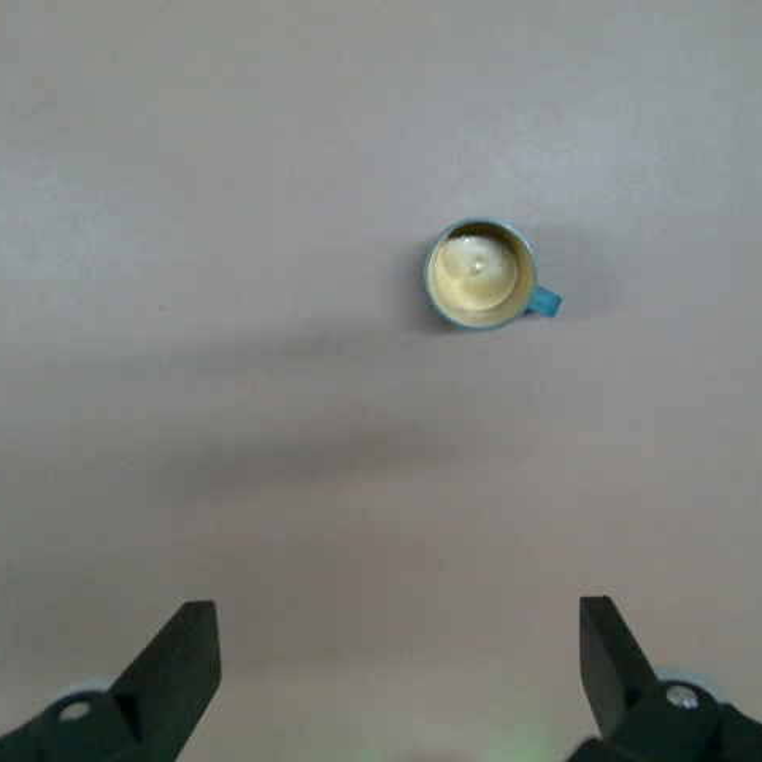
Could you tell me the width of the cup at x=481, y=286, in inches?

Approximately 3.6 inches.

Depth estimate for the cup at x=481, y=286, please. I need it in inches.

Approximately 21.2 inches.

